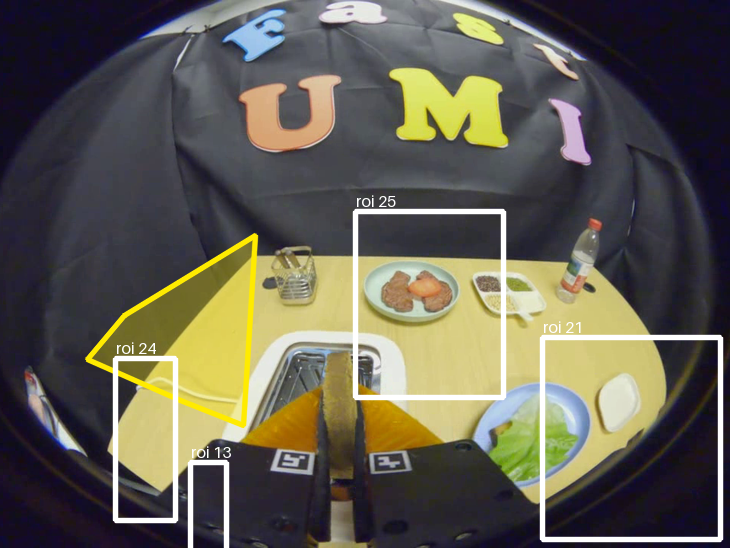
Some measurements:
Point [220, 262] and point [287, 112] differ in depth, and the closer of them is point [287, 112].
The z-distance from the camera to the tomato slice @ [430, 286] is 48.6 centimeters.
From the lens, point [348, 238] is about 74.1 centimeters away.
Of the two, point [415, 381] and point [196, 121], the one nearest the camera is point [415, 381].
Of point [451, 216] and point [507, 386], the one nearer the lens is point [507, 386].
